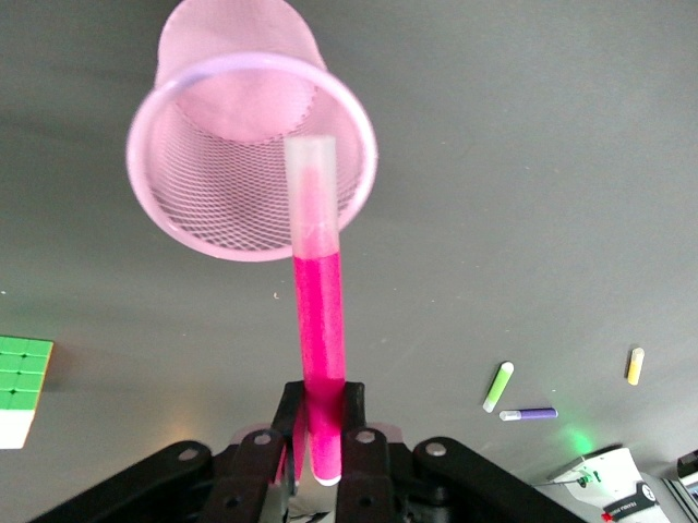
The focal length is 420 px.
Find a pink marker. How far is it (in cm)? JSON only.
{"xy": [311, 160], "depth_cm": 11.8}
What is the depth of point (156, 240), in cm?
28.7
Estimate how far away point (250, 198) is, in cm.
21.1
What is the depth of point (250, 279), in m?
0.336
